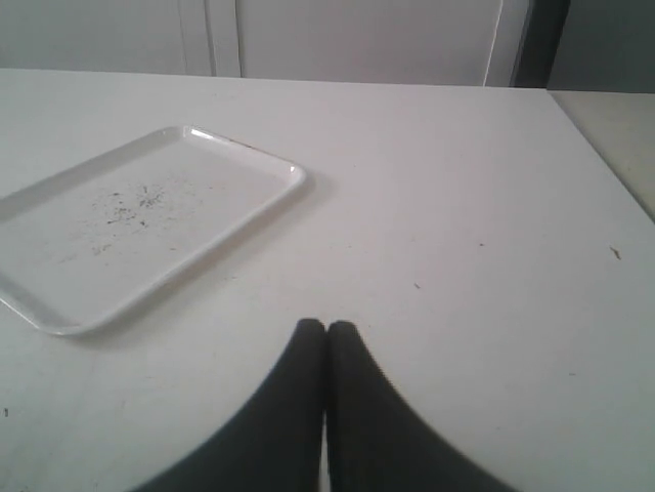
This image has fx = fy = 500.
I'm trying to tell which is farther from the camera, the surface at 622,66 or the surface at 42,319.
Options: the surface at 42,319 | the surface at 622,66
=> the surface at 622,66
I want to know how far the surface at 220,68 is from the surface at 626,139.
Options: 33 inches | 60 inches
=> 33 inches
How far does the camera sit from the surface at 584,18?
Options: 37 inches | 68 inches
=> 37 inches
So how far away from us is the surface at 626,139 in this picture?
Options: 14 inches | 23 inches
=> 23 inches
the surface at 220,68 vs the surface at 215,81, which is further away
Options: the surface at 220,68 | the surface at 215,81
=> the surface at 220,68
